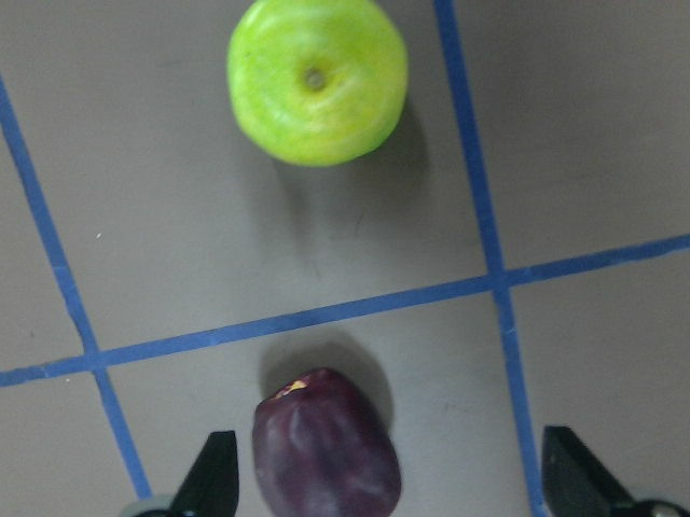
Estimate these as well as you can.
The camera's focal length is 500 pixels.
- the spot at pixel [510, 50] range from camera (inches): 10.2
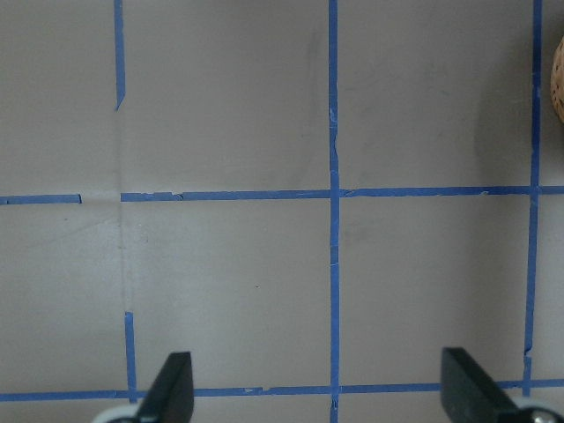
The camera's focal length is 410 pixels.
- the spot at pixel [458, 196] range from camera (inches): 18.9
